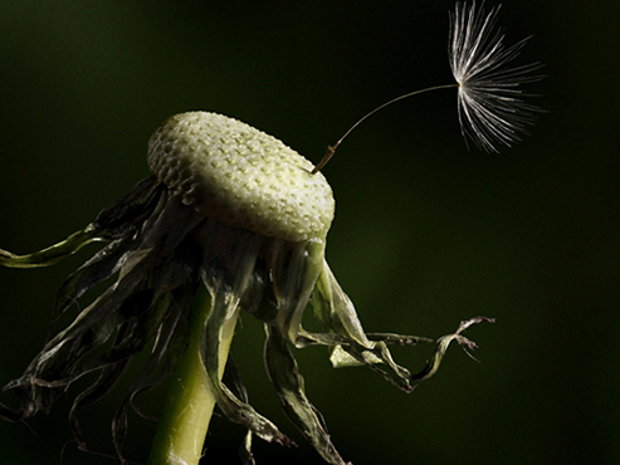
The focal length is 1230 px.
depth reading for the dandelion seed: 7.3 centimetres.
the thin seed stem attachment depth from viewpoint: 6.5 centimetres.
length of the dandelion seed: 1.5 centimetres.
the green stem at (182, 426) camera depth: 6.7 centimetres.
